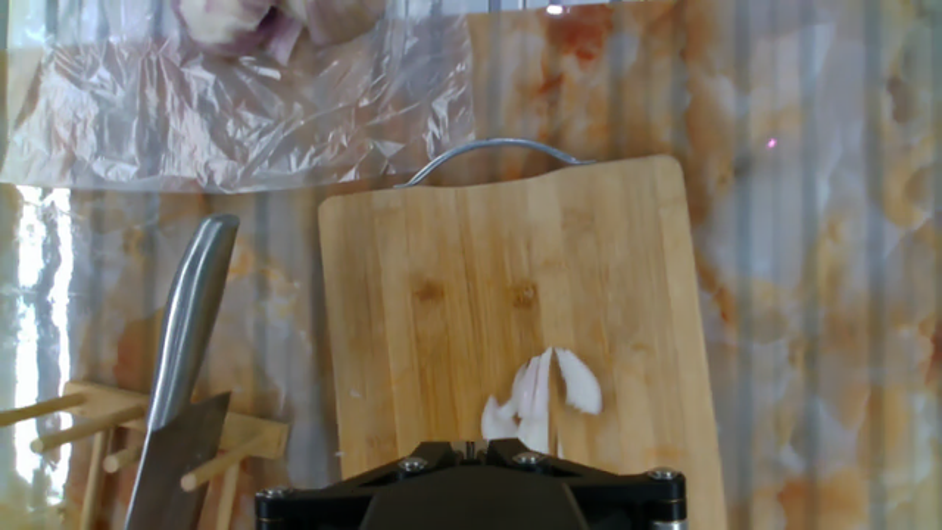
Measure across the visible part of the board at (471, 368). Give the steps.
Physical size ≈ 23.5 cm
Edges: (336, 385), (702, 340)
Apparent size = sqrt((702 - 336)^2 + (385 - 340)^2) = 369 px
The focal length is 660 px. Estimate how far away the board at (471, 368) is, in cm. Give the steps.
Depth = focal length * physical size / apparent size = 660 * 23.5 / 369 = 42.0 cm
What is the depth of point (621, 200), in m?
0.42
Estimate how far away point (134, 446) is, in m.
0.46
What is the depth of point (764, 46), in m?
0.43
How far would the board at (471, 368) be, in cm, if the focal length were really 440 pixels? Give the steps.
Depth = focal length * physical size / apparent size = 440 * 23.5 / 369 = 28.0 cm
